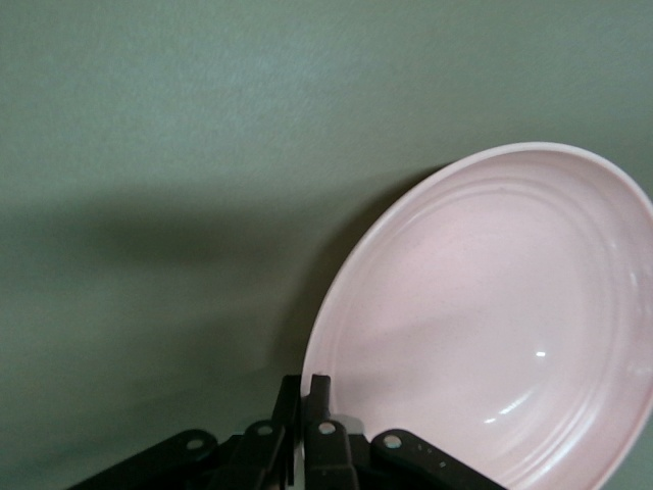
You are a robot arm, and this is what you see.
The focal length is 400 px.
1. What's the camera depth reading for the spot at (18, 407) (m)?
The spot at (18, 407) sits about 0.144 m away.
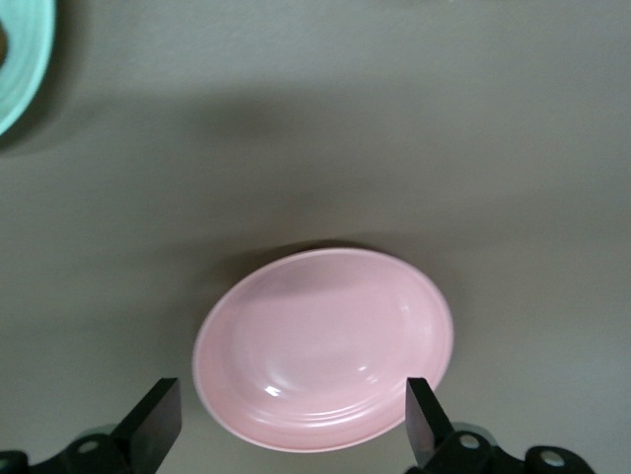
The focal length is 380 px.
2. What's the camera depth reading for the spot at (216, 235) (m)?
The spot at (216, 235) sits about 0.260 m away.
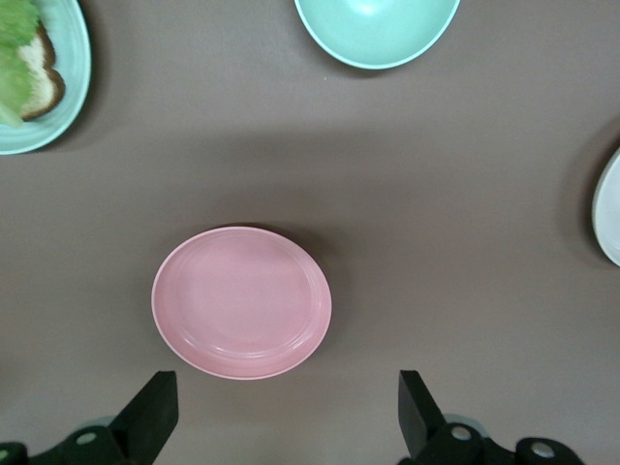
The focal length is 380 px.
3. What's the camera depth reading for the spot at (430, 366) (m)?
The spot at (430, 366) sits about 0.492 m away.
